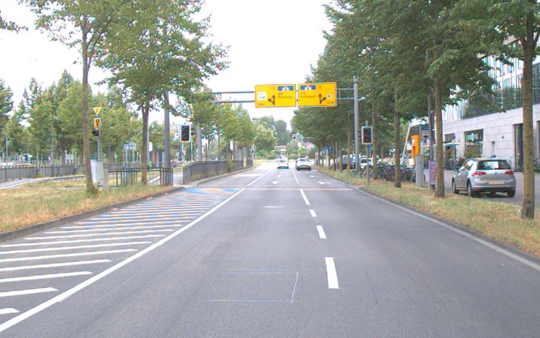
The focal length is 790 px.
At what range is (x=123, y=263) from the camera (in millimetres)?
11586

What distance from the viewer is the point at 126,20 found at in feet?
81.3

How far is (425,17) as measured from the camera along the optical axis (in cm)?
3033

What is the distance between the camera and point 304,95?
6147 cm

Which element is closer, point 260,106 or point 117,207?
point 117,207

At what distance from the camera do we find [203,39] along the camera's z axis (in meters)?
37.4

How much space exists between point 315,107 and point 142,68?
2809cm

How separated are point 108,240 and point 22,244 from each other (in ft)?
5.16

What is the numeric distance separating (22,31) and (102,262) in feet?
21.5

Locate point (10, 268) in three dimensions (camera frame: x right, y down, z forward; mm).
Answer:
(-3598, 1318, 11029)

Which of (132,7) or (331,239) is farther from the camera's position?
(132,7)

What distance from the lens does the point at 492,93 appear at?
85.3 ft

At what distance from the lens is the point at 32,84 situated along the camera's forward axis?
187 ft

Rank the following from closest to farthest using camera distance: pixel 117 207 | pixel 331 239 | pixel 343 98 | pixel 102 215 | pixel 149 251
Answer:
pixel 149 251 → pixel 331 239 → pixel 102 215 → pixel 117 207 → pixel 343 98

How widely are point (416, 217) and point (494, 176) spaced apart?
9.96 meters

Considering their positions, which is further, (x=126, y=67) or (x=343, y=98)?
(x=343, y=98)

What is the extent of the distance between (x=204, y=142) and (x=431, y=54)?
33.3m

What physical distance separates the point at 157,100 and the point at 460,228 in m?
20.8

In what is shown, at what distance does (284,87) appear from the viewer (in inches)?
2422

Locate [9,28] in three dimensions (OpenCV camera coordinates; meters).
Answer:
(-5.23, -2.69, 15.93)

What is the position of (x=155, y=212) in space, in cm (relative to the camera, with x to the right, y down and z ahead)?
(-339, 122, 2340)

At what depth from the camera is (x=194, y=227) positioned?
17833 millimetres

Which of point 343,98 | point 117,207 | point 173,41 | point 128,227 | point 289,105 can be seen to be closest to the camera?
point 128,227
